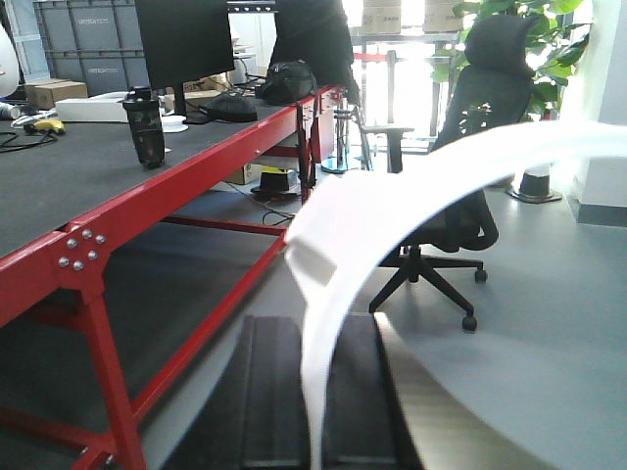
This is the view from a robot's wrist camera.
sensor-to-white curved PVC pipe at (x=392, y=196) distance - 0.10 m
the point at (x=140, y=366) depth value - 1.70 m
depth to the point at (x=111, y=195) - 1.12 m
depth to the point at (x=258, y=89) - 2.13 m
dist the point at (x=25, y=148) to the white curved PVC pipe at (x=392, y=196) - 1.72 m
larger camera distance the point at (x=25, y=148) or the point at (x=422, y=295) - the point at (x=422, y=295)
